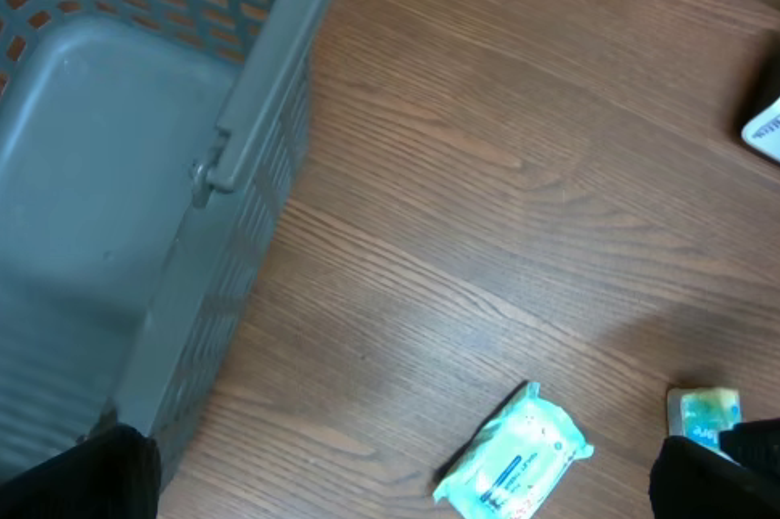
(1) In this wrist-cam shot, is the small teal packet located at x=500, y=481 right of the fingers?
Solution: yes
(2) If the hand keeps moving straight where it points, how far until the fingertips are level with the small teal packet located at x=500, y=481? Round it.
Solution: 23 centimeters
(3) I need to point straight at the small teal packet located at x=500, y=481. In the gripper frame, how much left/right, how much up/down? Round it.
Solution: right 8 centimeters, down 26 centimeters
